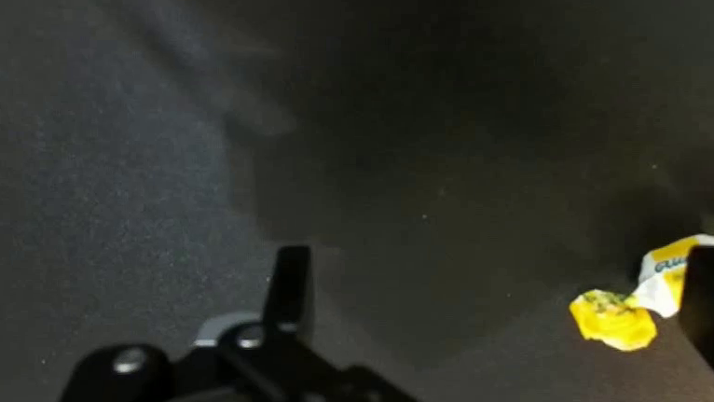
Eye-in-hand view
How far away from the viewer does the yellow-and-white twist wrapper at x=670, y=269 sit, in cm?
17.6 centimetres
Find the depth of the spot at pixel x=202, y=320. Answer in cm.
21.2 centimetres
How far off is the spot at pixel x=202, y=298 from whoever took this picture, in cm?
20.9 centimetres
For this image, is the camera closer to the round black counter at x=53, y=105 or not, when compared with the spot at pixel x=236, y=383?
No
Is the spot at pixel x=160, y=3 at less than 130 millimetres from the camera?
No
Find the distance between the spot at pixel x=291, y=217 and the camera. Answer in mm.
195 millimetres
